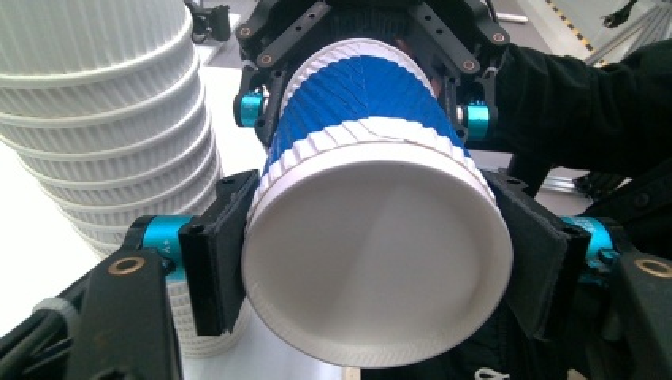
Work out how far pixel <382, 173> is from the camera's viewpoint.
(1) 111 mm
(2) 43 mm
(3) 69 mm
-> (3)
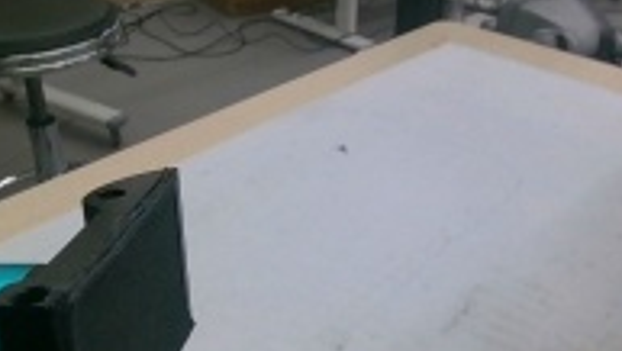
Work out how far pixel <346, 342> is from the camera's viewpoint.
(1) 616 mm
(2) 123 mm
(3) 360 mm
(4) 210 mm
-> (3)
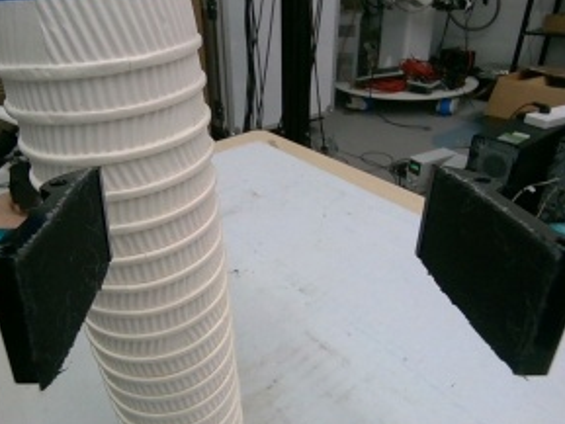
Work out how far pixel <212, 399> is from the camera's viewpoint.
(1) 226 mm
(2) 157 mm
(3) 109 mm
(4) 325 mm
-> (1)
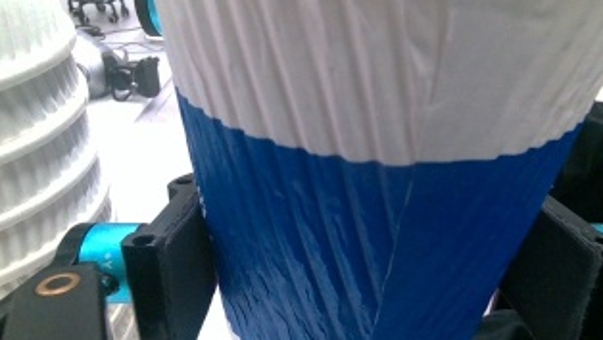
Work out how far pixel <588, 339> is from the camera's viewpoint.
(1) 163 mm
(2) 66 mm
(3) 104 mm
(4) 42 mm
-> (2)
